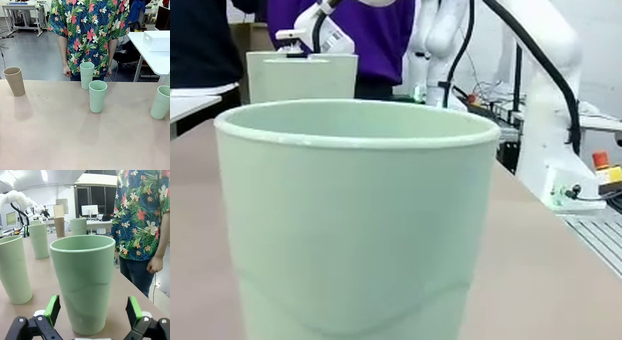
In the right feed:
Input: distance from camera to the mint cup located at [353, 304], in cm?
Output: ~13.6 centimetres
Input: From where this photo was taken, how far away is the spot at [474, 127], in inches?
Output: ~6.8 inches
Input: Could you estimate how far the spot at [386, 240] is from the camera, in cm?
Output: ~13.2 centimetres
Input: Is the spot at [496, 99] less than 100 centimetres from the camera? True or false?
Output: false
